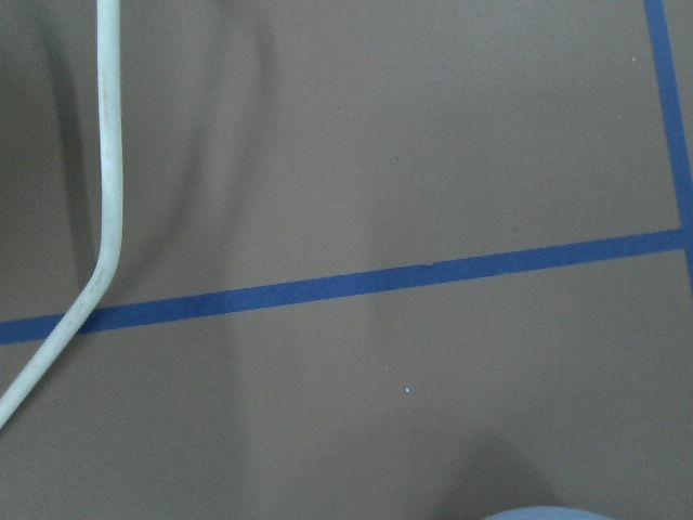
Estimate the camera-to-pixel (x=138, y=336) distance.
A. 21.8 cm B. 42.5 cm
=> A
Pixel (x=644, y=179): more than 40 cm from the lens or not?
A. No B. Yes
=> A
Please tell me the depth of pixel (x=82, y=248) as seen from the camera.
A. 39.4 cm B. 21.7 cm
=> B
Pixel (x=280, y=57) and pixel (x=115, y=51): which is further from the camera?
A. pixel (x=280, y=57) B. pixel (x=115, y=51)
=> A
